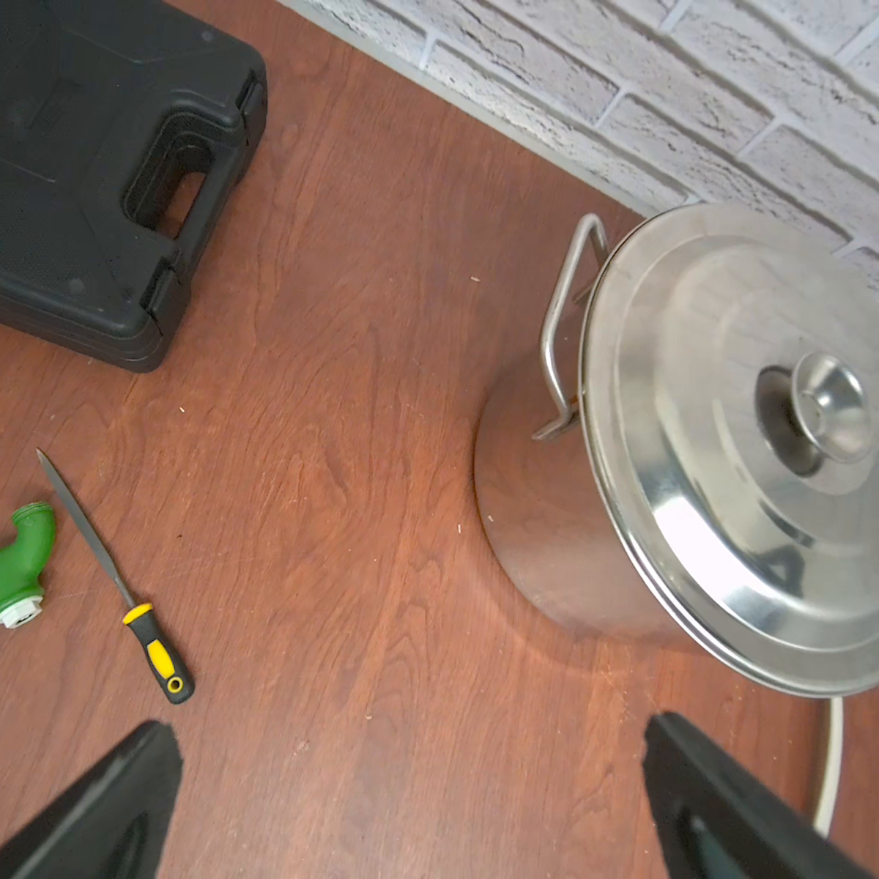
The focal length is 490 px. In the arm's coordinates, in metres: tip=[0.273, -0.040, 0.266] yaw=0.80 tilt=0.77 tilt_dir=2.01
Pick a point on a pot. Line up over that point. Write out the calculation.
Pot: at (543, 518)
Spot straight below the gripper: (295, 623)
Offset right in the image: about 0.135 m
Offset up in the image: about 0.060 m
Image right, in the arm's axes = (cos(yaw), sin(yaw)) = (cos(0.80), sin(0.80)) = (0.697, 0.717)
Image up, in the arm's axes = (-sin(yaw), cos(yaw)) = (-0.717, 0.697)
Move = offset right * image right + offset up * image up = 0.135 * (0.697, 0.717) + 0.060 * (-0.717, 0.697) = (0.051, 0.139) m
Goal = tip + move = (0.273, -0.040) + (0.051, 0.139) = (0.324, 0.099) m
Distance to move = sqrt(0.051^2 + 0.139^2) = 0.148 m
Lined up before the move (within 0.02 m)? 0.148 >= 0.02, so no
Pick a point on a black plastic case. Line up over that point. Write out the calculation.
Black plastic case: at (11, 168)
Spot straight below the gripper: (295, 623)
Offset right in the image: about -0.172 m
Offset up in the image: about 0.233 m
Image right, in the arm's axes = (cos(yaw), sin(yaw)) = (cos(0.80), sin(0.80)) = (0.697, 0.717)
Image up, in the arm's axes = (-sin(yaw), cos(yaw)) = (-0.717, 0.697)
Move = offset right * image right + offset up * image up = -0.172 * (0.697, 0.717) + 0.233 * (-0.717, 0.697) = (-0.287, 0.039) m
Goal = tip + move = (0.273, -0.040) + (-0.287, 0.039) = (-0.014, -0.001) m
Distance to move = sqrt((-0.287)^2 + 0.039^2) = 0.290 m
Lined up before the move (within 0.02 m)? 0.290 >= 0.02, so no
